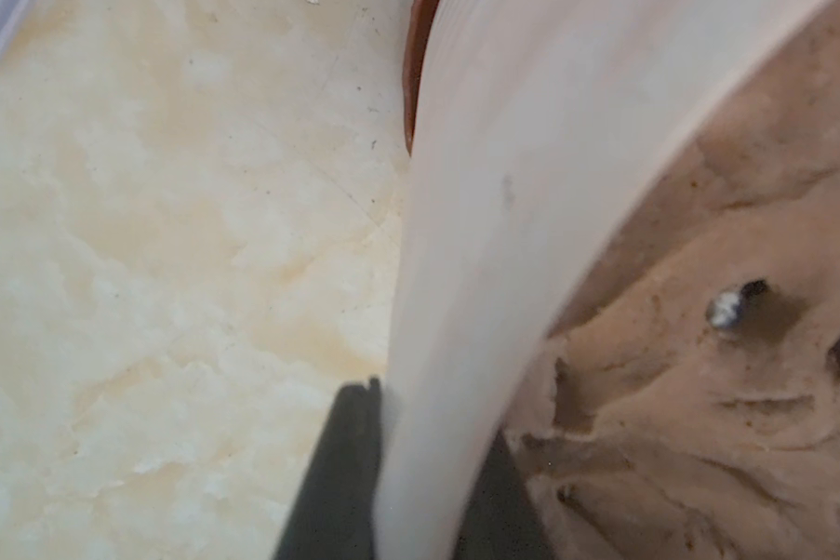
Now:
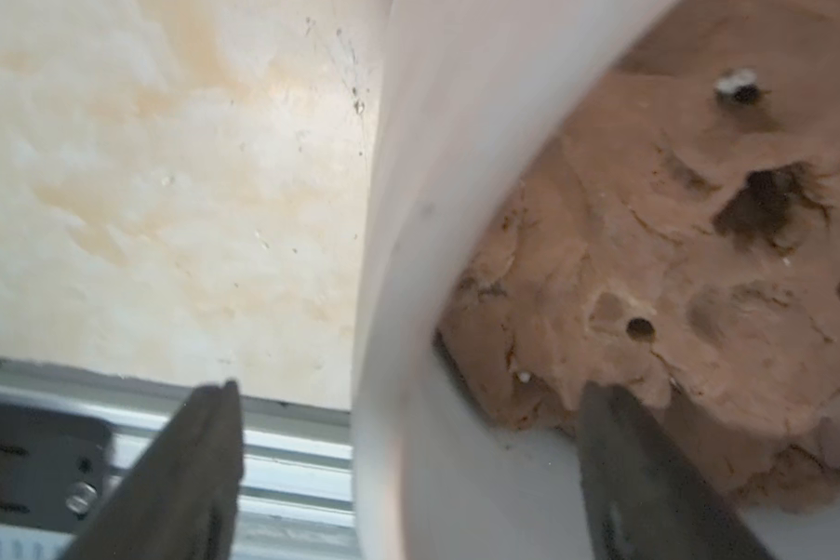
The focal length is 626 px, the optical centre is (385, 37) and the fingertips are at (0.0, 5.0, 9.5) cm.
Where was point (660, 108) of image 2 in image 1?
[690, 383]
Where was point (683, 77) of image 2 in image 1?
[678, 358]
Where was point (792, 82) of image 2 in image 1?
[771, 271]
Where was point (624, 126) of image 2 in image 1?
[682, 410]
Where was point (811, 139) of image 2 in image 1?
out of view
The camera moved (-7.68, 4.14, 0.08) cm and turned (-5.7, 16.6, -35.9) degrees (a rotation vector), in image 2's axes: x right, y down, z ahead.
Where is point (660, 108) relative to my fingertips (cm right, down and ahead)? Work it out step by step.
Same point in image 1: (690, 383)
Lens distortion: small
Without the rotation = (690, 383) rotated by (5.7, -16.6, 35.9) degrees = (278, 345)
Parallax in x = 278 - 660 = -382 px
Pixels from centre = 278 - 385 = -107 px
Depth = (focal length * move right - pixels from centre * move ahead) / parallax = (626 * (-7.68) - (-107) * 0.08) / (-382) = (-4807.68 - (-8.56)) / (-382) = -4799.12 / (-382) = 12.6 cm
Right of the camera = (x - centre x) * depth / focal length = (660 - 385) * 12.6 / 626 = 5.5 cm
Down from the camera = (y - centre y) * depth / focal length = (108 - 37) * 12.6 / 626 = 1.4 cm
From the fingertips = (right, down, depth) - fingertips = (5.5, 1.4, 12.6) - (0.0, 5.0, 9.5) = (5.5, -3.6, 3.1) cm
Would the fingertips close on that exact spot? no
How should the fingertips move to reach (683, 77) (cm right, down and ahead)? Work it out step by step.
Same point in image 1: (678, 358)
Lens distortion: small
Without the rotation = (678, 358) rotated by (5.7, -16.6, 35.9) degrees = (283, 322)
Parallax in x = 283 - 683 = -400 px
Pixels from centre = 283 - 385 = -102 px
Depth = (focal length * move right - pixels from centre * move ahead) / parallax = (626 * (-7.68) - (-102) * 0.08) / (-400) = (-4807.68 - (-8.16)) / (-400) = -4799.52 / (-400) = 12.0 cm
Right of the camera = (x - centre x) * depth / focal length = (683 - 385) * 12.0 / 626 = 5.7 cm
Down from the camera = (y - centre y) * depth / focal length = (77 - 37) * 12.0 / 626 = 0.8 cm
From the fingertips = (right, down, depth) - fingertips = (5.7, 0.8, 12.0) - (0.0, 5.0, 9.5) = (5.7, -4.2, 2.5) cm
Would the fingertips close on that exact spot? no
